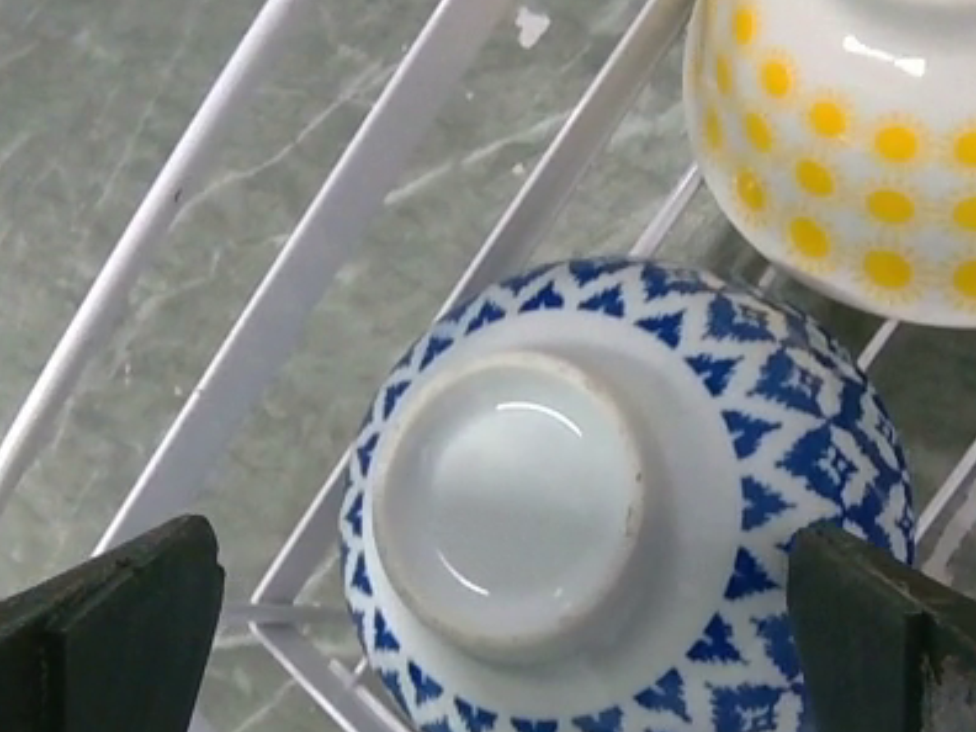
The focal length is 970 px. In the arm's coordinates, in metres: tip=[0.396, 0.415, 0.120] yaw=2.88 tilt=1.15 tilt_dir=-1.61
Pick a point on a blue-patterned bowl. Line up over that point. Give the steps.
Blue-patterned bowl: pixel (595, 459)
Spot straight below the gripper: (530, 533)
Gap right in the image ~ 0.011 m
Gap up in the image ~ 0.011 m
Image right, in the arm's axes = (cos(yaw), sin(yaw)) = (cos(2.88), sin(2.88)) = (-0.966, 0.259)
Image up, in the arm's axes = (-sin(yaw), cos(yaw)) = (-0.259, -0.966)
Move = gap right * image right + gap up * image up = 0.011 * (-0.966, 0.259) + 0.011 * (-0.259, -0.966) = (-0.013, -0.008) m
Target = tip + move = (0.396, 0.415) + (-0.013, -0.008) = (0.383, 0.407) m
Distance to move = sqrt((-0.013)**2 + (-0.008)**2) = 0.015 m
Already lined up (within 0.02 m)? 0.015 < 0.02, so yes
